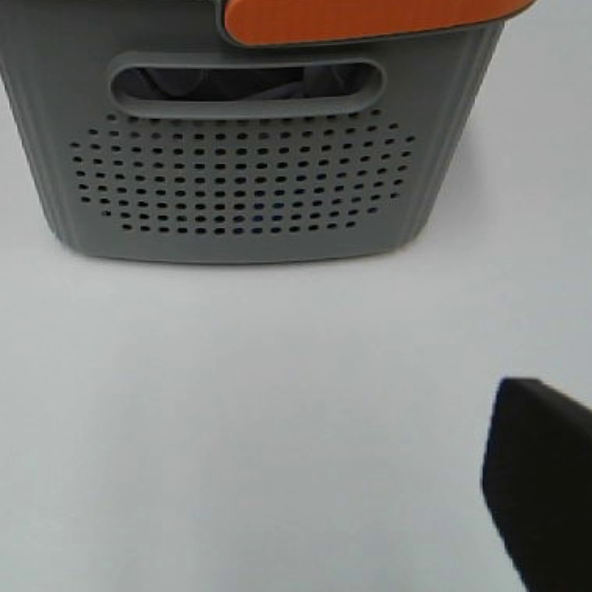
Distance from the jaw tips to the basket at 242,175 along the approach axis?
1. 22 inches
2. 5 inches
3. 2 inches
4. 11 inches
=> 4. 11 inches
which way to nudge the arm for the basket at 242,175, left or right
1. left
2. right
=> 2. right
